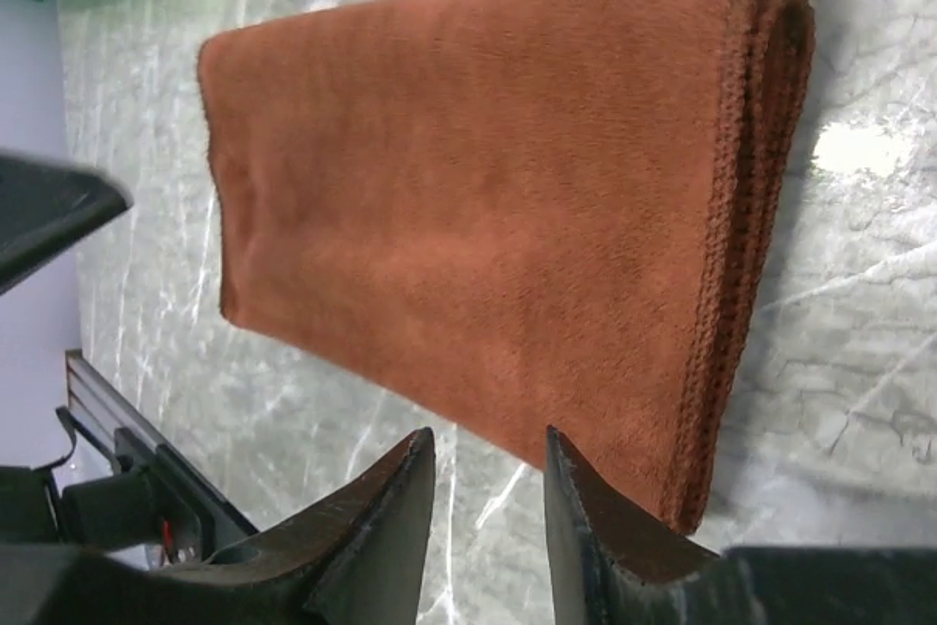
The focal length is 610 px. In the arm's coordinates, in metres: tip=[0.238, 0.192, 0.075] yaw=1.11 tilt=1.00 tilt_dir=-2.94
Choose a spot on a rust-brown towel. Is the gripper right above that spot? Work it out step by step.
Rust-brown towel: pixel (498, 205)
Spot straight below the gripper: (609, 411)
Gap right in the image ≈ -0.045 m
Gap up in the image ≈ 0.064 m
Image right, in the arm's axes = (cos(yaw), sin(yaw)) = (cos(1.11), sin(1.11)) = (0.445, 0.896)
Image up, in the arm's axes = (-sin(yaw), cos(yaw)) = (-0.896, 0.445)
Move = gap right · image right + gap up · image up = -0.045 · (0.445, 0.896) + 0.064 · (-0.896, 0.445) = (-0.077, -0.012) m
Goal = tip + move = (0.238, 0.192) + (-0.077, -0.012) = (0.161, 0.180) m
Distance to move = √((-0.077)² + (-0.012)²) = 0.078 m
Lined up (within 0.02 m)? 0.078 ≥ 0.02, so no
